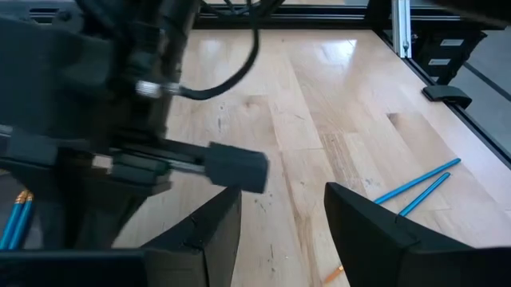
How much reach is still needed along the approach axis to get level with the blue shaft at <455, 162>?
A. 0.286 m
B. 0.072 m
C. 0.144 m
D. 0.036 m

C

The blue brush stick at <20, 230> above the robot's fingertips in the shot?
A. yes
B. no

B

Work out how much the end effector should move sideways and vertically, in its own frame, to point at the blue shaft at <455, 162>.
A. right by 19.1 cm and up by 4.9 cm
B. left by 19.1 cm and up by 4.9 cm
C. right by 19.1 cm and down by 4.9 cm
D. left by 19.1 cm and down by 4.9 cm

C

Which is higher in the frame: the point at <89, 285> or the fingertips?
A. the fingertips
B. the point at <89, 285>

A

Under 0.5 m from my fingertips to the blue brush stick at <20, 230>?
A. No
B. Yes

B

